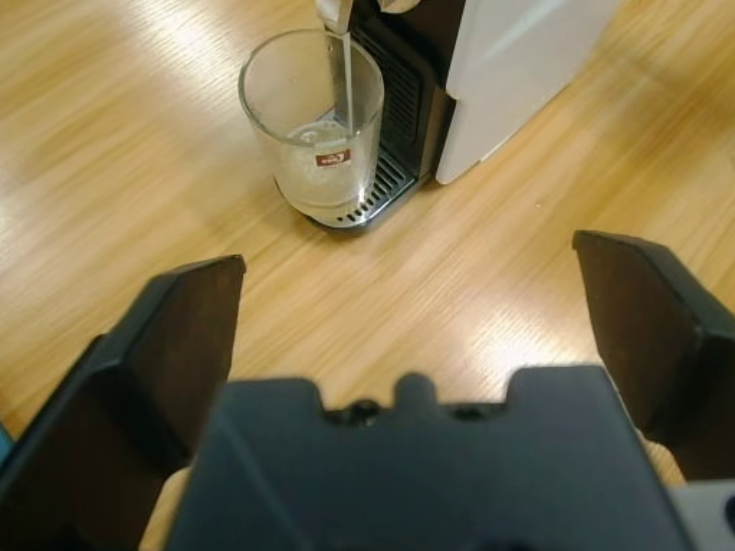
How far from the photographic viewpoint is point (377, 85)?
227mm

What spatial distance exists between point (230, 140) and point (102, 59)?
0.127 meters

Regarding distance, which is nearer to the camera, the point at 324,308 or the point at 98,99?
the point at 324,308

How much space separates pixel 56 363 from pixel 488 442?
309 mm

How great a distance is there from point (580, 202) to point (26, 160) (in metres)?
0.413

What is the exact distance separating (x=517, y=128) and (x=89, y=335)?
1.121 feet

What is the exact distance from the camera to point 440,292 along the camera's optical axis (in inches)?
11.81

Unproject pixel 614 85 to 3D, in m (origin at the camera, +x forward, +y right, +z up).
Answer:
(0.370, 0.221, 0.170)

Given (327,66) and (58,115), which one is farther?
(58,115)

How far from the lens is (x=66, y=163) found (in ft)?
1.065

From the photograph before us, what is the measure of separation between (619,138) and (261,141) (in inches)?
11.72

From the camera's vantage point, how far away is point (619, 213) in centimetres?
32.6

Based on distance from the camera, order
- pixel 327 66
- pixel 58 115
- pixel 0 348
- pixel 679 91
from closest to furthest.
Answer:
pixel 327 66, pixel 0 348, pixel 58 115, pixel 679 91

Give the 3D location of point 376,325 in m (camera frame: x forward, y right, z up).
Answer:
(0.291, 0.006, -0.034)

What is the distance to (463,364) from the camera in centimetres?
28.3

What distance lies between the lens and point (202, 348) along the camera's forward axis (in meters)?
0.099

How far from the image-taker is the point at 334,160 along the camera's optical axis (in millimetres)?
226

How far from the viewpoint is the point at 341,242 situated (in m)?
0.311

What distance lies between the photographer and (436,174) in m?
0.310

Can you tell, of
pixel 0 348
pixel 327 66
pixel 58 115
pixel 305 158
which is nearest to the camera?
pixel 305 158

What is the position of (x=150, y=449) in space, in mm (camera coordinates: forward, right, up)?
(84, -41, -33)

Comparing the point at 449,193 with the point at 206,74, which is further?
the point at 206,74

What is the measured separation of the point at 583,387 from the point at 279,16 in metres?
0.416
